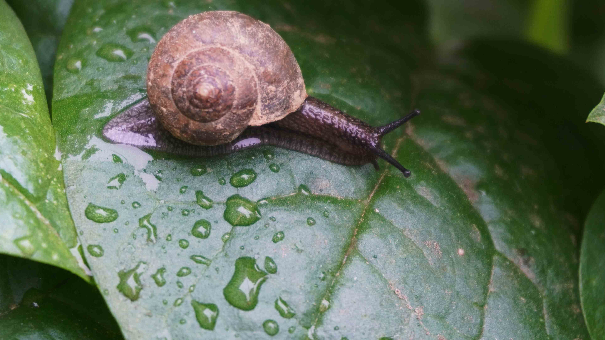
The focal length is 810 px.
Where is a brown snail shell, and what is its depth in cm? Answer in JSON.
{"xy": [222, 76], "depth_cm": 10.1}
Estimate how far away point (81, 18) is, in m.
0.102
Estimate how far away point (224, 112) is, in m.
0.101
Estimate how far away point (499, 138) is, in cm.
10.9
